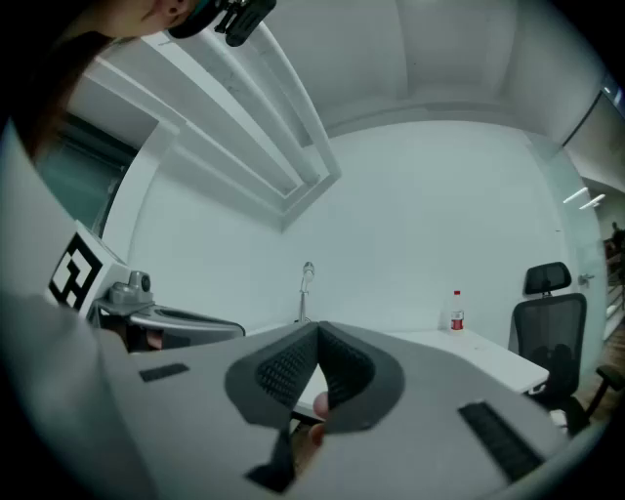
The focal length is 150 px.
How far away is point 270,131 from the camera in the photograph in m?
0.711

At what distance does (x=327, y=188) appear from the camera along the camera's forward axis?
3.672 ft

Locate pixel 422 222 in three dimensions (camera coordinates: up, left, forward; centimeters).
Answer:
(15.9, -65.4, 77.9)

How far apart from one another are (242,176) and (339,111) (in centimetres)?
155.7

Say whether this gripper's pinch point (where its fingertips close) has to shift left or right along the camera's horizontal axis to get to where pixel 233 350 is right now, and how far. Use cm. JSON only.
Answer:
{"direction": "left", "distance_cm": 3.4}

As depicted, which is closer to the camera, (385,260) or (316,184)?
(385,260)

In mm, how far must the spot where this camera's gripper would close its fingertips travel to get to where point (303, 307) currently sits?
781

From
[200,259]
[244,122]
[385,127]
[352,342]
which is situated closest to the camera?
[352,342]

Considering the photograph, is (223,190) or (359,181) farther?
(359,181)

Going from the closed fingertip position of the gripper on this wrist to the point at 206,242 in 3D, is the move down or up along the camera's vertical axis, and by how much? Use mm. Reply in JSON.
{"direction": "up", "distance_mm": 81}

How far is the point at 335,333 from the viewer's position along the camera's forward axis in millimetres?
91

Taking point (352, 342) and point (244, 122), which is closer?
point (352, 342)

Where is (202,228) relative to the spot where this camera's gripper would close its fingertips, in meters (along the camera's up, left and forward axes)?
(0.155, 0.567, 0.535)

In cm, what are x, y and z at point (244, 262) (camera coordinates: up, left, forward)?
(-8.8, 43.7, 85.7)

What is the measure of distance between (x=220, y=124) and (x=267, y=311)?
1251mm

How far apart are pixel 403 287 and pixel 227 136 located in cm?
143.0

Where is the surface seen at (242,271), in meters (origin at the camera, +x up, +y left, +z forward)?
(-0.145, 0.440, 0.835)

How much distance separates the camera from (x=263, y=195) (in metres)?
1.066

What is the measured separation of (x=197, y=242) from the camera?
2.010ft

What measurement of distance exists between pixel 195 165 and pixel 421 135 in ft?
5.245

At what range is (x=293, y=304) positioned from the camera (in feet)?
3.381

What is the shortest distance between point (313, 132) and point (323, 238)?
0.690 m

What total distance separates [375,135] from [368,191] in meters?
0.603

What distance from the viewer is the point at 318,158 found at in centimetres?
123.0

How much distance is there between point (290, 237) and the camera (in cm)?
116.3

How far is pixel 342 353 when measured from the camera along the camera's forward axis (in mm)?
78

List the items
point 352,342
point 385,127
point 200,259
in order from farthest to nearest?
point 385,127 > point 200,259 > point 352,342
